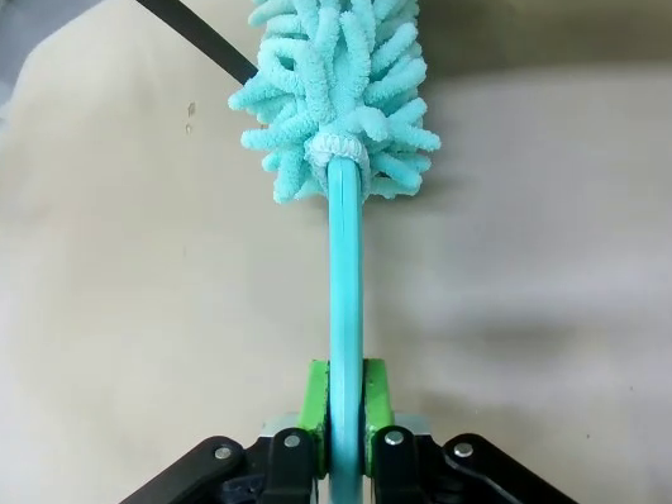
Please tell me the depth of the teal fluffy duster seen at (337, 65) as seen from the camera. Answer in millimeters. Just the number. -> 139
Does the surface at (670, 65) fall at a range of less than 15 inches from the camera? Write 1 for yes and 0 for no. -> 1
